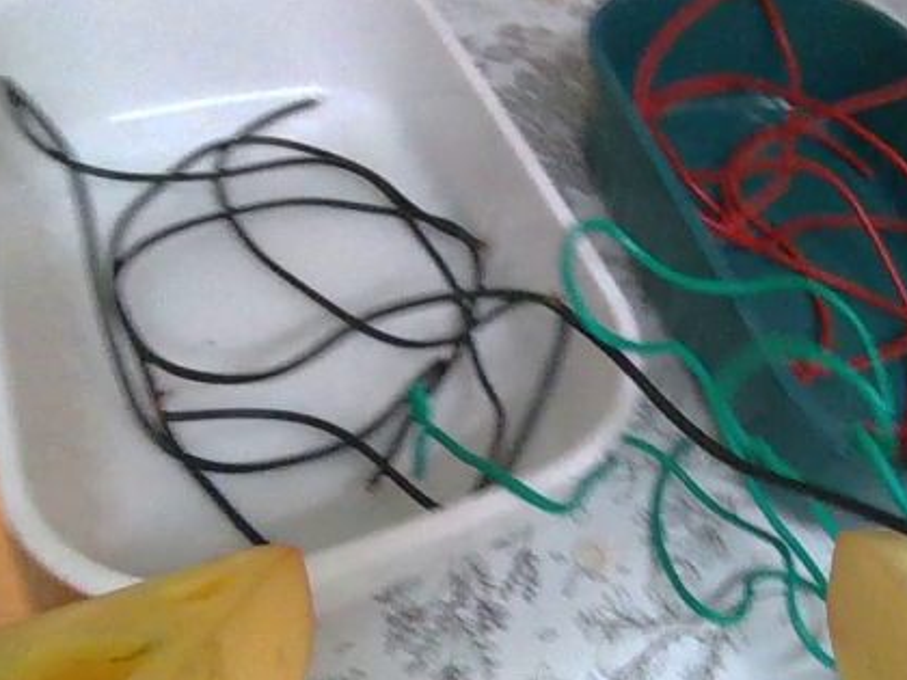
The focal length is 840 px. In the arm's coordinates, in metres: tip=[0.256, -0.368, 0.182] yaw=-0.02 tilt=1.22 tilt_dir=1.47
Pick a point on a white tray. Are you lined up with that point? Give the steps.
White tray: at (7, 381)
Where the gripper would land if lowered straight down: below the picture
Offset right in the picture ~ -0.114 m
Offset up in the picture ~ 0.078 m
Picture right, in the arm's axes = (cos(yaw), sin(yaw)) = (cos(-0.02), sin(-0.02)) = (1.000, -0.020)
Picture up, in the arm's axes = (-sin(yaw), cos(yaw)) = (0.020, 1.000)
Move = offset right * picture right + offset up * picture up = -0.114 * (1.000, -0.020) + 0.078 * (0.020, 1.000) = (-0.112, 0.080) m
New position = tip + move = (0.256, -0.368) + (-0.112, 0.080) = (0.144, -0.288) m
Distance to move = sqrt((-0.112)**2 + 0.080**2) = 0.138 m
Lined up (within 0.02 m)? 0.138 >= 0.02, so no
